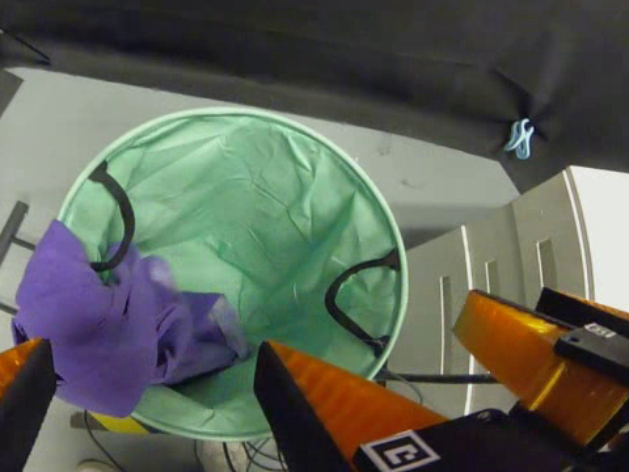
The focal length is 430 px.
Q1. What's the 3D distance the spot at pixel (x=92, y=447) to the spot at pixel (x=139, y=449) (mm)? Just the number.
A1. 89

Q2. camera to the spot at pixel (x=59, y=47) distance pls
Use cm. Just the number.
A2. 66.6

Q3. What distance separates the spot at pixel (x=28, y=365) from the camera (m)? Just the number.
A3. 0.110

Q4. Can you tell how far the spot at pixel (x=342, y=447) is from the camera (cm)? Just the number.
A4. 8.9

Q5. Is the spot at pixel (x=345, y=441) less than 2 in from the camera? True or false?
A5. false

